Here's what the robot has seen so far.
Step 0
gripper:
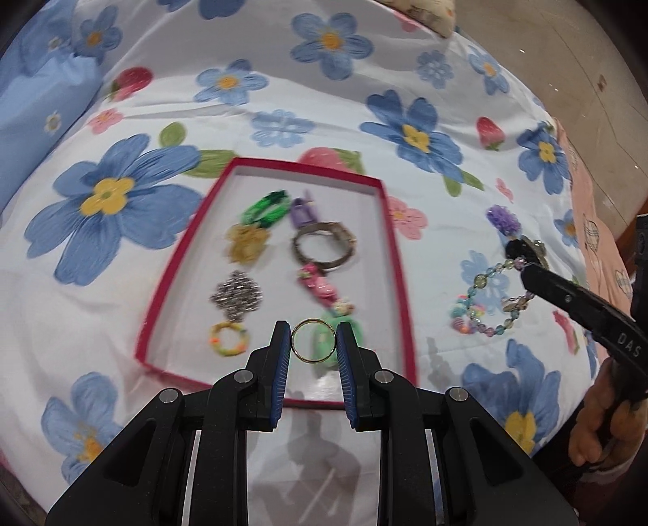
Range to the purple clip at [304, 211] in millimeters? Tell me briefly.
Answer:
Close to 285 millimeters.
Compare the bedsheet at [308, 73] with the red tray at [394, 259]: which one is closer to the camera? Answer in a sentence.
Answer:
Pretty sure it's the red tray.
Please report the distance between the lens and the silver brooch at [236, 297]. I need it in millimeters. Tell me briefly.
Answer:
214 millimeters, roughly.
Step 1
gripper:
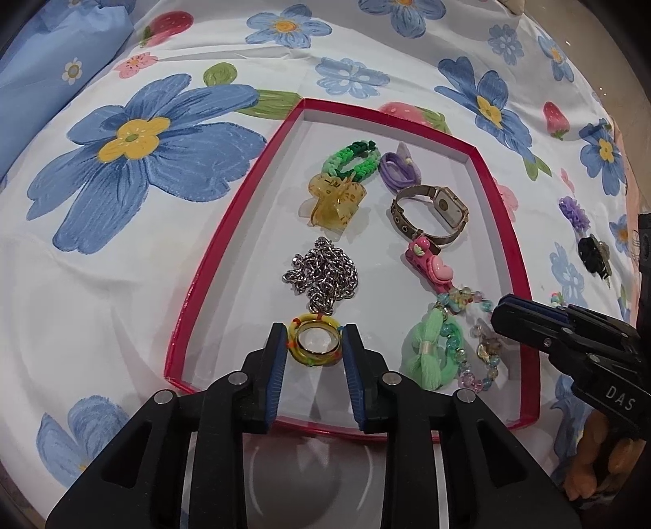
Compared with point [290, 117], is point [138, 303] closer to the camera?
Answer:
yep
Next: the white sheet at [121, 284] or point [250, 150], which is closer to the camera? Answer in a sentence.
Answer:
The white sheet at [121, 284] is nearer.
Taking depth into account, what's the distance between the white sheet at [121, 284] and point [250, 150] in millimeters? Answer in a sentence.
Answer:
It's about 150 millimeters.
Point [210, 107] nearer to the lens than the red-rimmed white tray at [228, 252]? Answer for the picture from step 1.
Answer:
nope
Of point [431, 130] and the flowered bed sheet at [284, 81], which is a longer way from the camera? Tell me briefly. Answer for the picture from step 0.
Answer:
Looks like point [431, 130].
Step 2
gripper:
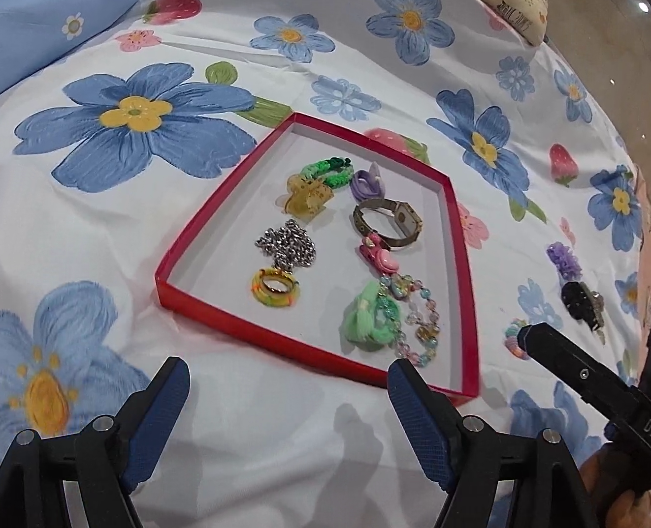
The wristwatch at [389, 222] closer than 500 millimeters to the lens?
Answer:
yep
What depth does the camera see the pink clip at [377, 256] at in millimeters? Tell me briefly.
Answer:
About 240 millimeters.
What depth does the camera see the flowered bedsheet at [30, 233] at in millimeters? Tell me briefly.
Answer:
131 millimeters or so.
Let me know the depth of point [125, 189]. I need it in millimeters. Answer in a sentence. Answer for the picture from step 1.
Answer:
Point [125, 189] sits about 155 millimeters away.
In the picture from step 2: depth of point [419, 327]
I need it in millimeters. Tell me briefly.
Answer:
Around 219 millimeters.
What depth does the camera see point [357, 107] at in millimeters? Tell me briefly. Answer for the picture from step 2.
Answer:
Somewhere near 439 millimeters.
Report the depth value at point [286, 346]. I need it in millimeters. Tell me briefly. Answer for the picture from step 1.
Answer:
Somewhere near 116 millimeters.
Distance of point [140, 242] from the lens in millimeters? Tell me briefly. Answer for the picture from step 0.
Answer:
Depth: 216 millimeters.
